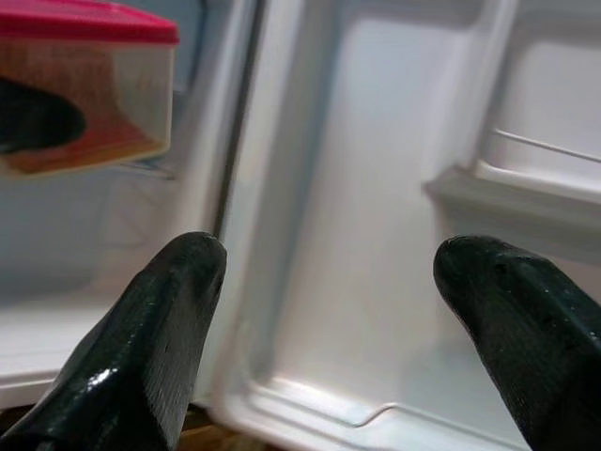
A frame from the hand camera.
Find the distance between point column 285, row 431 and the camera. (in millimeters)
265 mm.

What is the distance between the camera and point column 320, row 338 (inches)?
11.5 in.

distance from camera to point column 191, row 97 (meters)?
0.386 m.

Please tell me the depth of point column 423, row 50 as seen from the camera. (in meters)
0.249 m.

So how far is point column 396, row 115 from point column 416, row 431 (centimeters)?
21.9 cm.

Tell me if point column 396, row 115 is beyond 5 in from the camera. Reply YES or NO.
YES.

